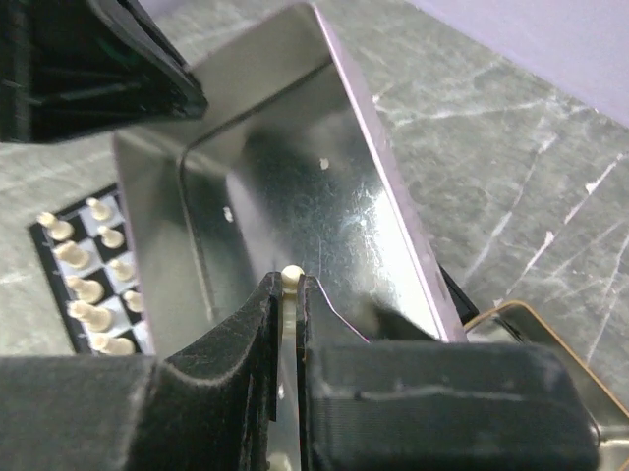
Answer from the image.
Along the camera's viewing axis, the surface at (137, 159) is 20.7 cm out.
Between the surface at (112, 59) and the surface at (605, 245), the one closer to the camera is the surface at (112, 59).
The surface at (610, 130) has a depth from the camera of 43.1 cm.
Between the surface at (610, 130) and the surface at (605, 245), the distance is 13.5 cm.
The 3D distance between the surface at (623, 68) and the surface at (137, 159) comes to 45.0 cm.
